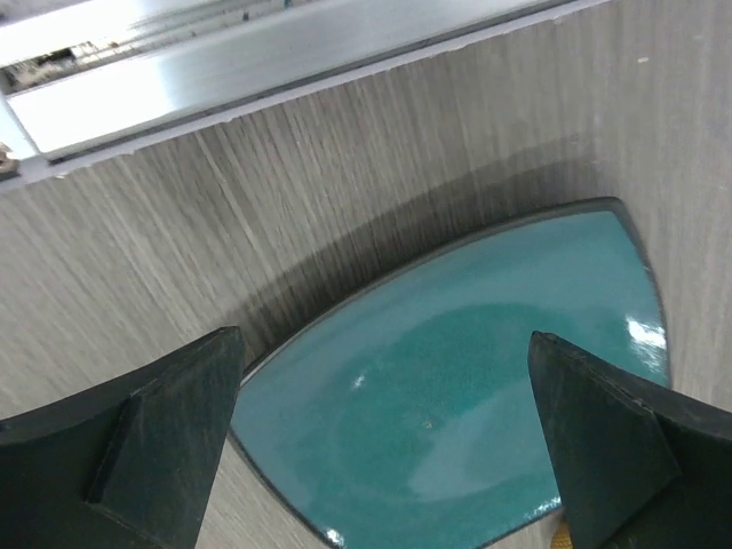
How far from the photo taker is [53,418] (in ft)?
0.267

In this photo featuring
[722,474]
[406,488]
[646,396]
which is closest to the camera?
[722,474]

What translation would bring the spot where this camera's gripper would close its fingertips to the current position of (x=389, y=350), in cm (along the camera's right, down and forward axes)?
(0.4, 1.1, 4.3)

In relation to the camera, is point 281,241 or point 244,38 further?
point 281,241

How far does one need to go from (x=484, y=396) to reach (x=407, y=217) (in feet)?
0.293

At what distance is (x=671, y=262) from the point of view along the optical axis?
0.718ft

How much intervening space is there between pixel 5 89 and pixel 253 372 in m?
0.115

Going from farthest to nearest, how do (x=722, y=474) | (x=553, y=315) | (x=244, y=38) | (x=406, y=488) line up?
(x=406, y=488), (x=553, y=315), (x=244, y=38), (x=722, y=474)

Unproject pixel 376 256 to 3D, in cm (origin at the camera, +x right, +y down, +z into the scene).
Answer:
(0.5, -0.7, 19.2)

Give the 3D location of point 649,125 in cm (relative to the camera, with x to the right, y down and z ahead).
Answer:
(10.9, -5.8, 18.4)

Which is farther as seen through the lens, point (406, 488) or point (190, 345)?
point (406, 488)

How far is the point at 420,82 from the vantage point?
0.163 meters

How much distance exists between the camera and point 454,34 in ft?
0.524

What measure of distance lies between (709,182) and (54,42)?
243mm

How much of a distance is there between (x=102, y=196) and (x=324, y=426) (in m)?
0.119

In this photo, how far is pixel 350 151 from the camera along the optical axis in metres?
0.170

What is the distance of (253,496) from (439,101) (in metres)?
0.202

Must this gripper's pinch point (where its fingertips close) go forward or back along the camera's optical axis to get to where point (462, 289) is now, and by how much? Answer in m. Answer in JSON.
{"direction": "forward", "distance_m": 0.036}

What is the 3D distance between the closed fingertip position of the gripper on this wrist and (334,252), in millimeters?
50

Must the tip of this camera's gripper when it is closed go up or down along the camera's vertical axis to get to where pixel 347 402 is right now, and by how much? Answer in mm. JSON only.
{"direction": "down", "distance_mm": 33}

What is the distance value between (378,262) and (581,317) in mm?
91

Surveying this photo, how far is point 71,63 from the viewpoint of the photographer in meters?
0.147

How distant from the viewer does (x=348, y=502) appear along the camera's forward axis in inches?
9.16

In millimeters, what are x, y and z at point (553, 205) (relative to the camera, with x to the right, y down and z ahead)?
(75, -28, 194)

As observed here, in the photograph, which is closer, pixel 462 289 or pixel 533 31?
pixel 533 31

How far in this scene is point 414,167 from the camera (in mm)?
177

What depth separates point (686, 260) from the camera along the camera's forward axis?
21.9 centimetres
